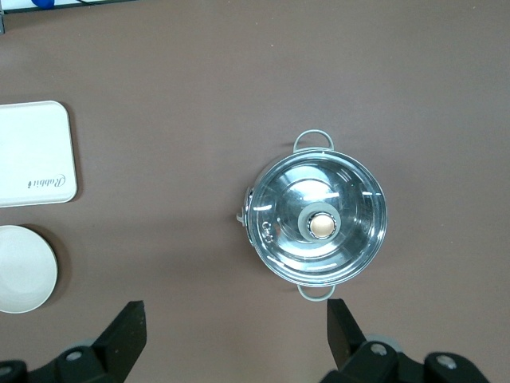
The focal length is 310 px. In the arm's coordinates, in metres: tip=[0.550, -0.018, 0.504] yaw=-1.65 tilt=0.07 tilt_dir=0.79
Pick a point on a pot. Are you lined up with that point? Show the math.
Pot: at (314, 219)
Going straight down, the gripper lands at: (261, 210)
Offset right in the image: about 0.086 m
Offset up in the image: about -0.006 m
Image right, in the arm's axes = (cos(yaw), sin(yaw)) = (cos(-1.65), sin(-1.65)) = (-0.079, -0.997)
Image up, in the arm's axes = (-sin(yaw), cos(yaw)) = (0.997, -0.079)
Move = offset right * image right + offset up * image up = 0.086 * (-0.079, -0.997) + (-0.006) * (0.997, -0.079) = (-0.013, -0.085) m
New position = tip + move = (0.550, -0.018) + (-0.013, -0.085) = (0.537, -0.103) m
Distance to move = sqrt((-0.013)^2 + (-0.085)^2) = 0.086 m
Lined up (within 0.02 m)? 0.086 >= 0.02, so no
